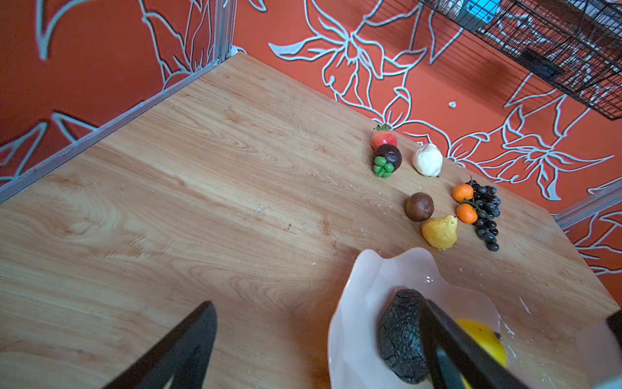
How far must the fingertips go to be at the fruit bowl near (357,368)? Give it in mm.
181 mm.
what's the forward distance to the lemon near (439,229) from the fingertips along the gripper's pointing direction
Give it in mm.
249 mm.
Give me the side offset to the lemon near (439,229), measured from the fingertips. Give it in mm.
222 mm to the right.
